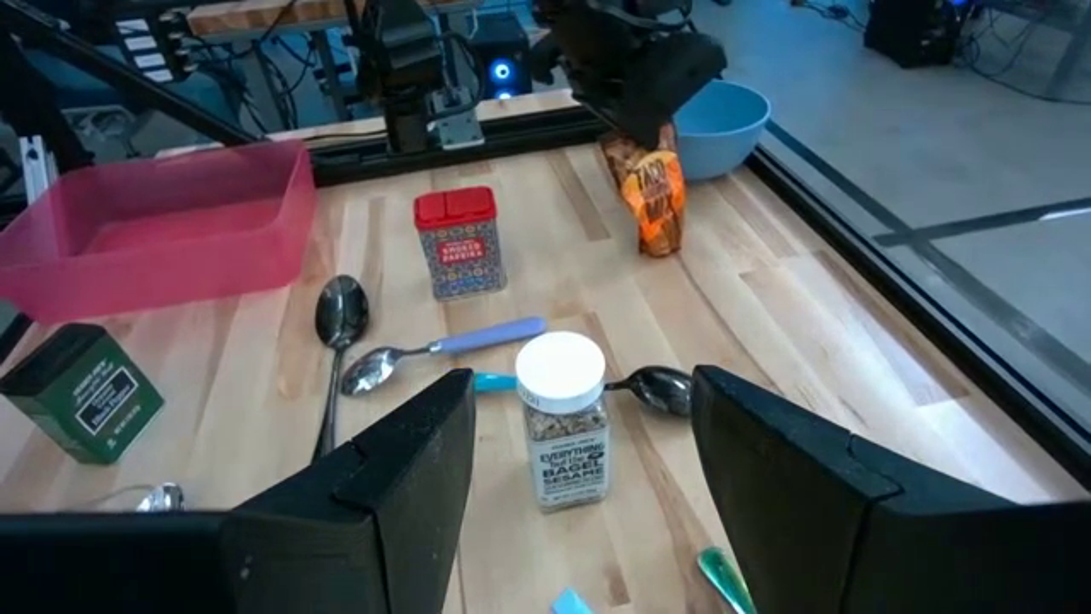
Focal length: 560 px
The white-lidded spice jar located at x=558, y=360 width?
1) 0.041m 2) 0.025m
1) 0.041m
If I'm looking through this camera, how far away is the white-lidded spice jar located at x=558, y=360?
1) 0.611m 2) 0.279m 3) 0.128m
2) 0.279m
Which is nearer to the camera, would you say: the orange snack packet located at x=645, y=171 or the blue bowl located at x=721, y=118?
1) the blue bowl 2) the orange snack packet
2) the orange snack packet
